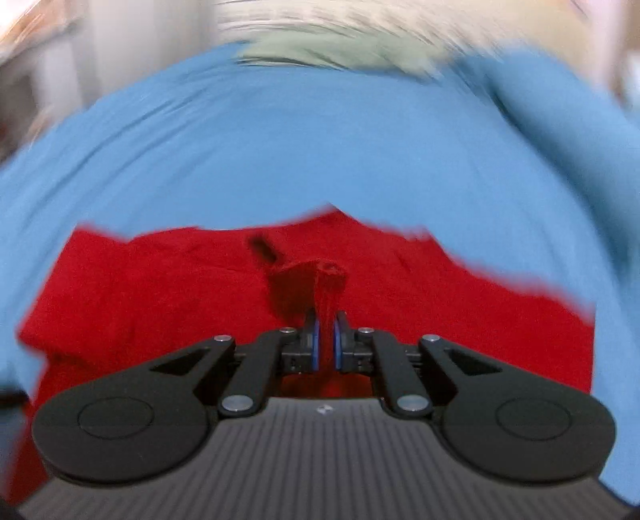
lens-to-spot at 124,47 distance: 78 cm.
3D dist the spot at 166,31 to the spot at 145,280: 146 cm.
estimated depth of the spot at 503,275: 24 cm.
the spot at 334,155 camera range: 38 cm.
the spot at 166,31 camera distance: 95 cm.
the spot at 145,280 depth: 20 cm.
